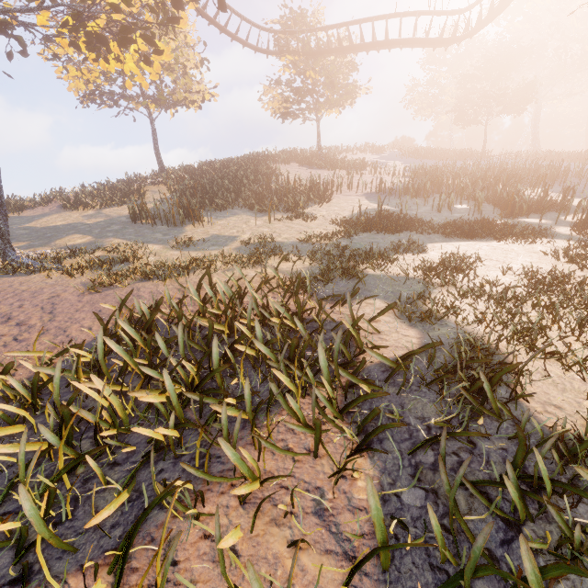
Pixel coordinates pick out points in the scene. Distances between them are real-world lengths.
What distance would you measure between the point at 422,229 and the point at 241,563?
12174 mm

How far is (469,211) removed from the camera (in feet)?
43.9

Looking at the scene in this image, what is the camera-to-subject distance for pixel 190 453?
3.09 m

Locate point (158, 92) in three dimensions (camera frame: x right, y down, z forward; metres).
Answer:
(-9.72, -14.46, 21.08)

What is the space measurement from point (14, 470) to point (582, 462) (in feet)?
18.5

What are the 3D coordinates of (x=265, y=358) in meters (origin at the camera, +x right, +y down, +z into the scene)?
(-0.42, 0.95, 4.30)

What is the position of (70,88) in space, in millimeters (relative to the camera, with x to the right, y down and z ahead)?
(-15575, -14296, 20469)

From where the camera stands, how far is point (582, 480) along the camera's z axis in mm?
2703

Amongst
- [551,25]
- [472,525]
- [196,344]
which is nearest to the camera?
[472,525]

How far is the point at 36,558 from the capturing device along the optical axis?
7.42ft

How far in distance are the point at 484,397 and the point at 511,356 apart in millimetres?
1401

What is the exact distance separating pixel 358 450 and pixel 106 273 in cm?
824

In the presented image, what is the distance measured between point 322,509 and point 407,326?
3.68 meters

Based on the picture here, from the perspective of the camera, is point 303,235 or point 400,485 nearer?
point 400,485

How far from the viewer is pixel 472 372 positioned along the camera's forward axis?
3850 mm

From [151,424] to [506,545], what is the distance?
3539mm

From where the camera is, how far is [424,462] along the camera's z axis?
9.60 feet

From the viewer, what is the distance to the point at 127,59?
14938 mm

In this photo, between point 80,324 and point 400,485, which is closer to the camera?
point 400,485

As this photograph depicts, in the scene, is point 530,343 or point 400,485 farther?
point 530,343

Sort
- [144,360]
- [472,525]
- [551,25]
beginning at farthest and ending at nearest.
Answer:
[551,25] → [144,360] → [472,525]

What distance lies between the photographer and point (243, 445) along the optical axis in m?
3.17

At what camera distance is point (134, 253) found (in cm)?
1028
